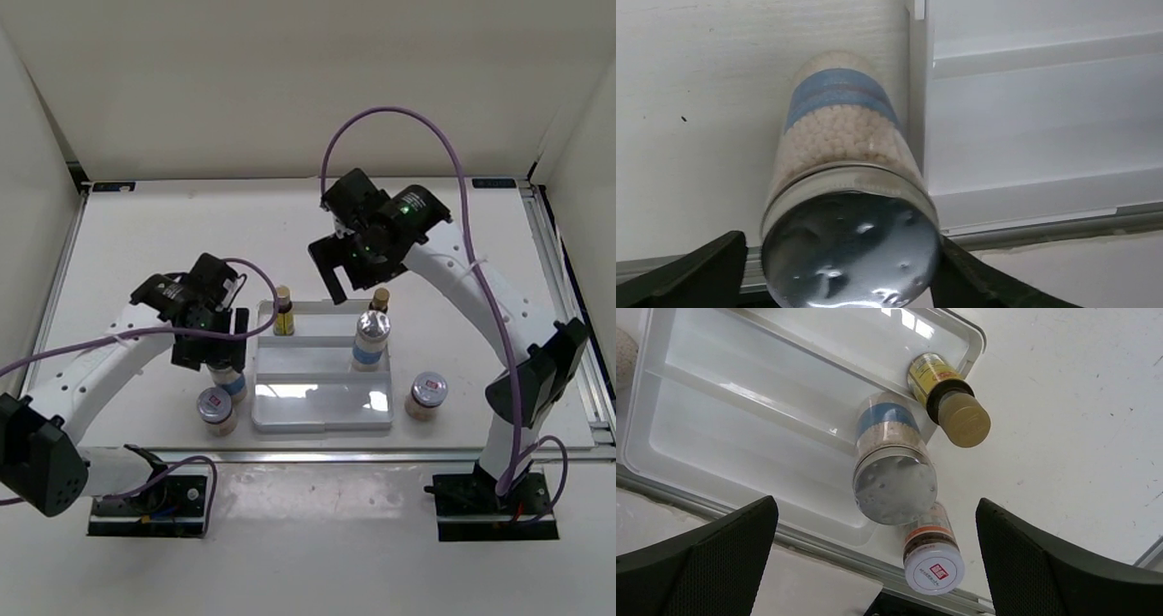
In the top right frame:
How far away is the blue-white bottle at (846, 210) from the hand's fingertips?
2in
